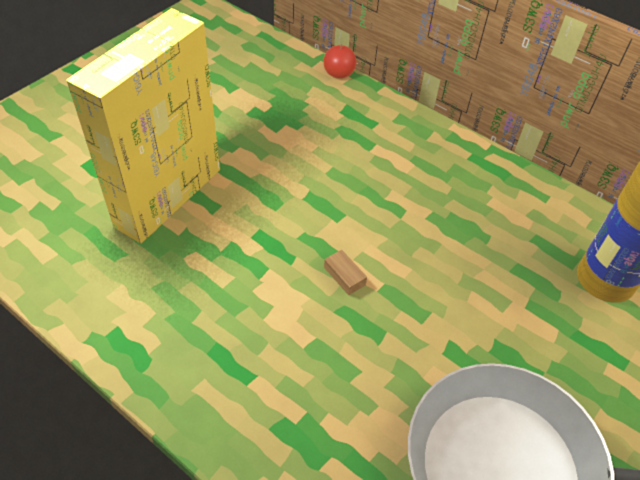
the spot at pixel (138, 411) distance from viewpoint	83.2 cm
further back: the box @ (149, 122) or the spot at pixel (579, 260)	The spot at pixel (579, 260)
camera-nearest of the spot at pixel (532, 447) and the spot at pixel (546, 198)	The spot at pixel (532, 447)
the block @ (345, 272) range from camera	95.5 cm
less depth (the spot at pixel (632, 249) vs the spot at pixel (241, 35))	The spot at pixel (632, 249)
